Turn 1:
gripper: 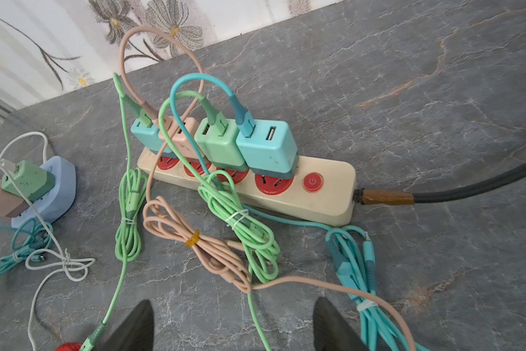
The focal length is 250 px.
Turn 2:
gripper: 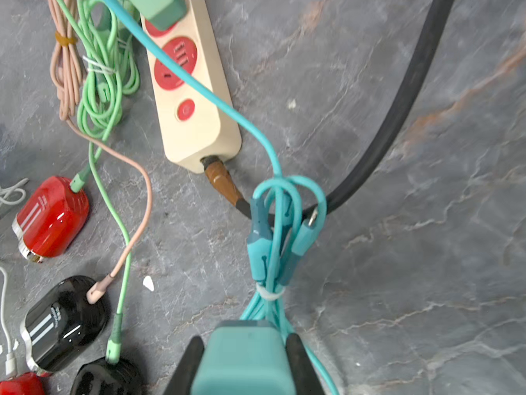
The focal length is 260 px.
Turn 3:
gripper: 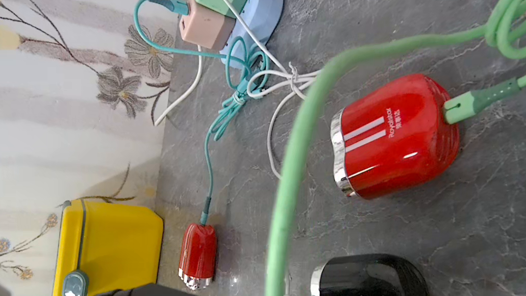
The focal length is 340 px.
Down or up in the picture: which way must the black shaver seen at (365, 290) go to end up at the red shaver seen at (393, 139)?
Up
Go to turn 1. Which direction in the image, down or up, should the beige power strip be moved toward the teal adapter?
Up
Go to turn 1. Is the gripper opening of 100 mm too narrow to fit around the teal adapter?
No
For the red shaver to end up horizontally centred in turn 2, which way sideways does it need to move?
Right
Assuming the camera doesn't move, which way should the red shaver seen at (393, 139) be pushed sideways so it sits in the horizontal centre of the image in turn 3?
Left
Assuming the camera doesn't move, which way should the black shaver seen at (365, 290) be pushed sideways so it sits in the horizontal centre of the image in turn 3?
Left
